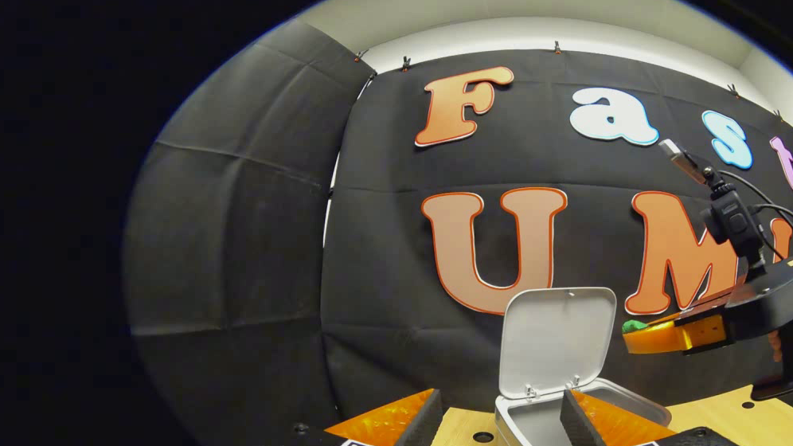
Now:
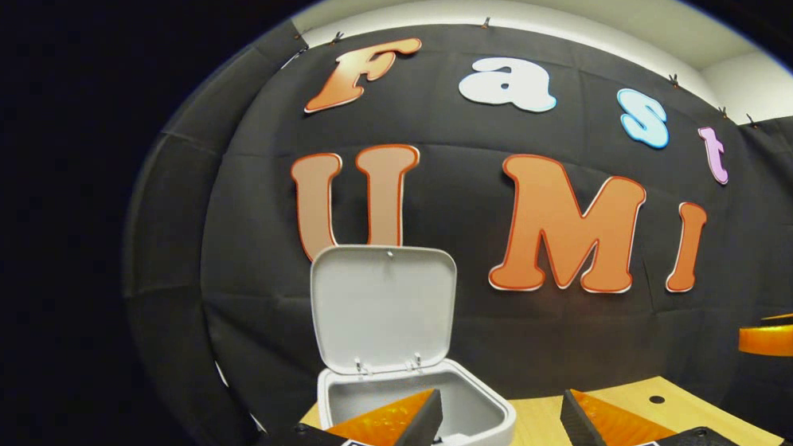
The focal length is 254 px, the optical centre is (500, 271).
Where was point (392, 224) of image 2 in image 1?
[544, 263]
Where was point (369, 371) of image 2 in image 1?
[536, 394]
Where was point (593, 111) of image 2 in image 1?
[688, 139]
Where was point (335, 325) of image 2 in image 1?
[517, 357]
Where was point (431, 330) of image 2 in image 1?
[592, 355]
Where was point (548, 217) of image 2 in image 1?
[672, 247]
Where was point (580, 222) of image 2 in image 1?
[697, 250]
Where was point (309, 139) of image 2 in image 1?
[432, 176]
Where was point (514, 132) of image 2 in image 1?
[632, 167]
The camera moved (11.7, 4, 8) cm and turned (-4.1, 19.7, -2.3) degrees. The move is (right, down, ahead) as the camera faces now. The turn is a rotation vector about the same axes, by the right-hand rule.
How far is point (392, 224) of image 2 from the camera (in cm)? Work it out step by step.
Same point in image 1: (544, 263)
Lens distortion: too large to triangulate
Estimated depth ≈ 46.0 cm
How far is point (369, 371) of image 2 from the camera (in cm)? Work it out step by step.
Same point in image 1: (536, 394)
Lens distortion: too large to triangulate
Estimated depth ≈ 32.7 cm
